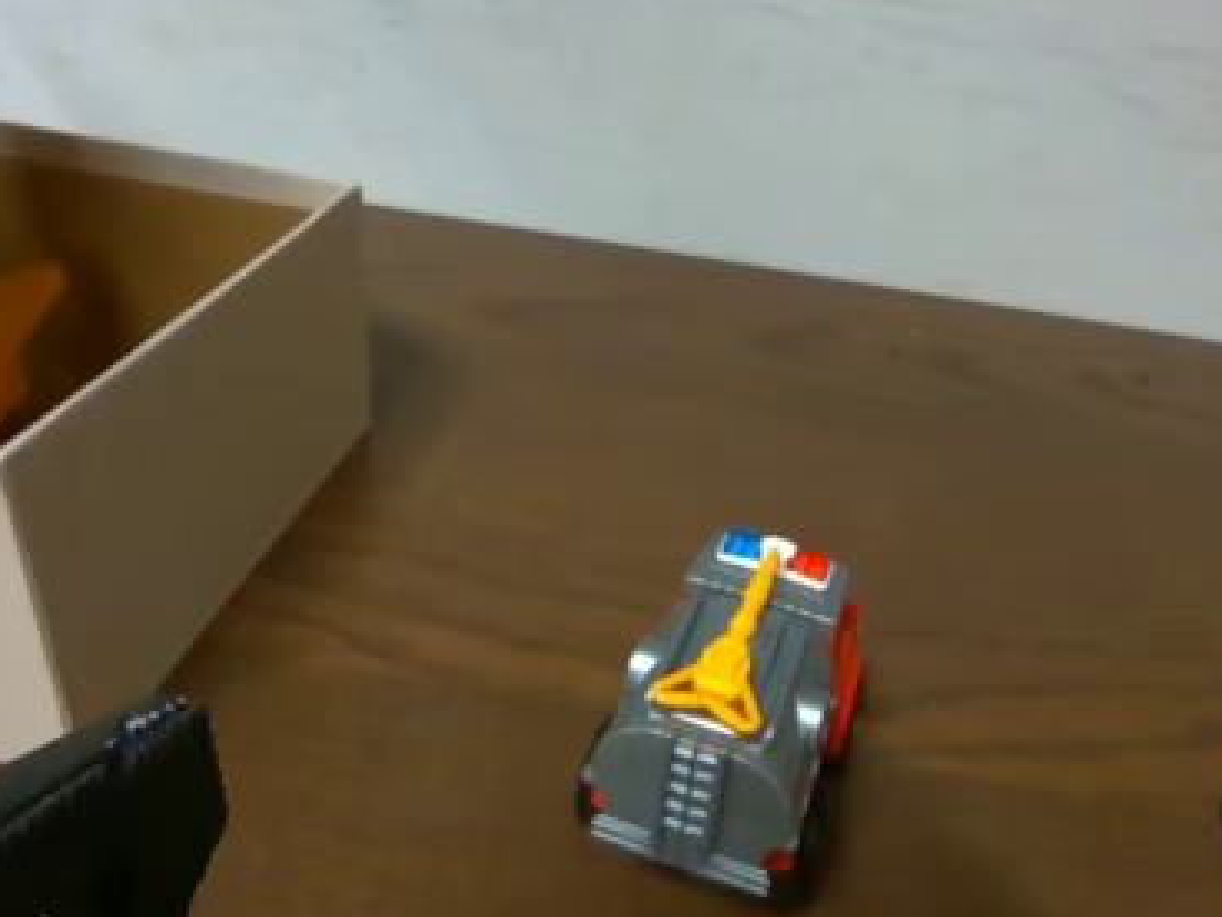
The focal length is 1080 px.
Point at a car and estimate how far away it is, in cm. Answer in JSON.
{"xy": [718, 749], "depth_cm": 23.5}
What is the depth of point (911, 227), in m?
0.589
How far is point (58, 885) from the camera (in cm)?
7.5
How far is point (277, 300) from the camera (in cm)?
33.0
